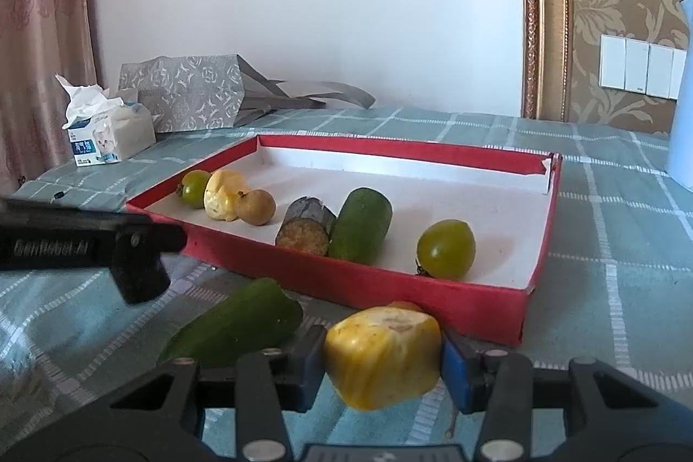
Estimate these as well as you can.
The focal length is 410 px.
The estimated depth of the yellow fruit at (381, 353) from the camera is eleven centimetres.
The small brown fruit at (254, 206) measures three centimetres across.
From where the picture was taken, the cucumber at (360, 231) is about twenty-five centimetres away.
